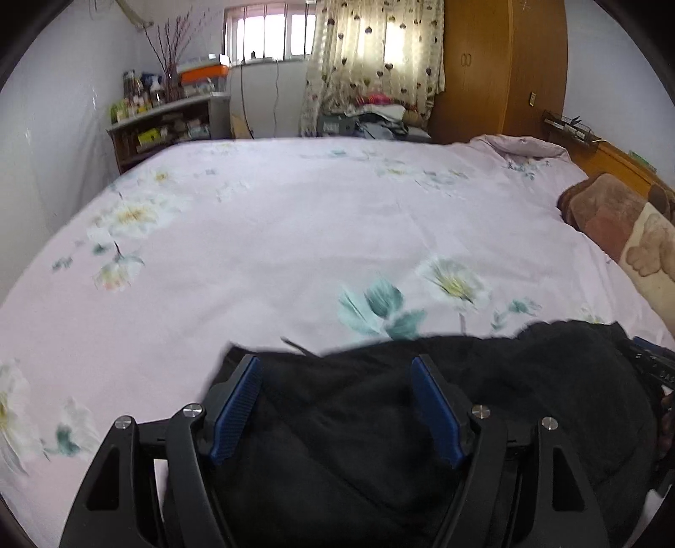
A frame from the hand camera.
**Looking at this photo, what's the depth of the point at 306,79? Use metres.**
Estimated at 1.193 m.

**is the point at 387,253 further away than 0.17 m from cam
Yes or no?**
Yes

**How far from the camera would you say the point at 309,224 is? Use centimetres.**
It's 35.8 cm away.

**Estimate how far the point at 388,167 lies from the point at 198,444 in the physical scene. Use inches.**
That's roughly 27.4 in.

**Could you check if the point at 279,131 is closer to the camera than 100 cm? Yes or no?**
No

